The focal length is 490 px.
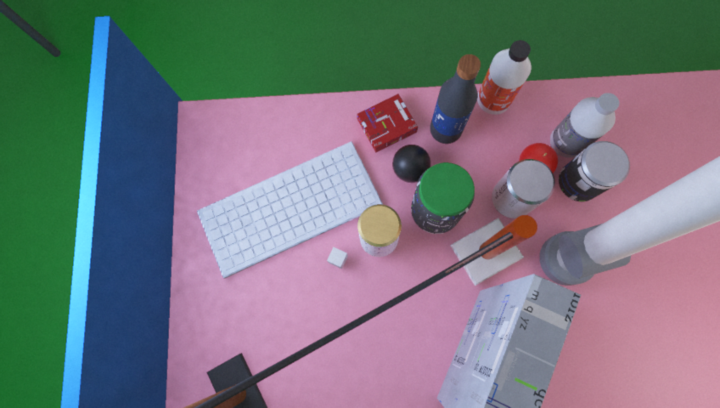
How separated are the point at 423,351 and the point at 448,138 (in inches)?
14.41

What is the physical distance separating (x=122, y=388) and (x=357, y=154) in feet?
1.681

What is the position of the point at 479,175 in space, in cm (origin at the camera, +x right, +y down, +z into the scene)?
(21.3, -5.1, 88.1)

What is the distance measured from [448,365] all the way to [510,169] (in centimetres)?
33.1

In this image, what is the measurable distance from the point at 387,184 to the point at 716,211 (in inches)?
20.34

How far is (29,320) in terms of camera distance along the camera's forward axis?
4.821 ft

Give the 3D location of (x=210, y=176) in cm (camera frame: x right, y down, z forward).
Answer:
(-27.2, -5.0, 89.6)

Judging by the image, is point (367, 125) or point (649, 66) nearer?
point (367, 125)

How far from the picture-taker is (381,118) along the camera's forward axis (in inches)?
34.75

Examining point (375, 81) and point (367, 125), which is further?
point (375, 81)

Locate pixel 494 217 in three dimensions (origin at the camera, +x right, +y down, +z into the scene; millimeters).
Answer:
(235, 23, 862)

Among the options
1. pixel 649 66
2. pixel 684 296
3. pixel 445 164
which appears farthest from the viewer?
pixel 649 66

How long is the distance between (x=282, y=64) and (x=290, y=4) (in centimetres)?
22.6

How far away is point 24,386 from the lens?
56.14 inches

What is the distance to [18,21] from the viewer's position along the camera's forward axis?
1.484 m

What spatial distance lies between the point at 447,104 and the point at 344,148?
212 millimetres

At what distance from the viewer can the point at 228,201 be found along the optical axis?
866 millimetres

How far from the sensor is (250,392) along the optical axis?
792 millimetres

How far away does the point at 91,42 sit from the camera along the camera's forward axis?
1684mm

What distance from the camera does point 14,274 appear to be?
4.935 feet

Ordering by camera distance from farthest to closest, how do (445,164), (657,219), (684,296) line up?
(684,296) > (445,164) > (657,219)

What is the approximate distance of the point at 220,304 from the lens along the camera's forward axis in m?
0.841
